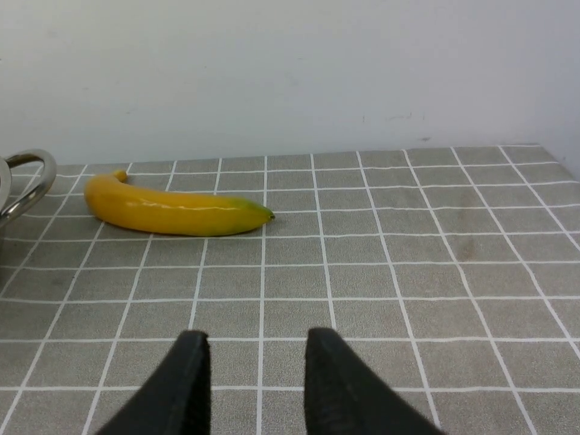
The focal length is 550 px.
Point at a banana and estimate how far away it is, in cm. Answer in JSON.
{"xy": [179, 213], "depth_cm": 45.1}
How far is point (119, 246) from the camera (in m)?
0.456
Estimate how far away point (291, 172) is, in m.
0.557
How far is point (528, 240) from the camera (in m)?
0.427
